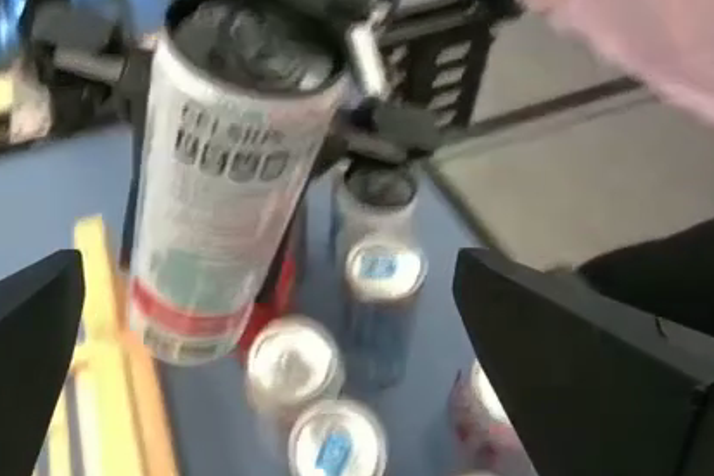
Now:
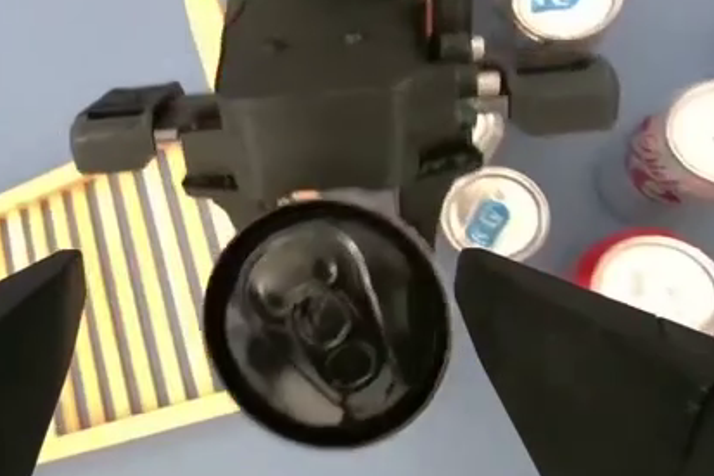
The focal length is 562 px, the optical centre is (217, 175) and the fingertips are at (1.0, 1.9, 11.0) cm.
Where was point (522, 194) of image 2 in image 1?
[364, 429]
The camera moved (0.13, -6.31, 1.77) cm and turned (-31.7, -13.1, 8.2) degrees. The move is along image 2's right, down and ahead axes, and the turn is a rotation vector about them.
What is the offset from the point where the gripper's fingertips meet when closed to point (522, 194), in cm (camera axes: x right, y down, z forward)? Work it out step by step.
Match in image 1: (364, 429)
Lens distortion: small
Corrected for the turn = (364, 429) rotated by (31.7, 13.1, -8.2) degrees = (511, 76)
Disparity in y = 76 - 194 = -118 px
Pixels from centre = 76 - 175 = -99 px
Depth = (focal length * move down - pixels from centre * move ahead) / disparity = (562 * (-6.31) - (-99) * 1.77) / (-118) = (-3546.22 - (-175.23)) / (-118) = -3370.99 / (-118) = 28.6 cm
Right of the camera: about 15.7 cm
Down from the camera: about 1.0 cm
From the fingertips = (right, down, depth) - fingertips = (15.7, 1.0, 28.6) - (1.0, 1.9, 11.0) = (14.7, -0.9, 17.6) cm
Between the fingers? no
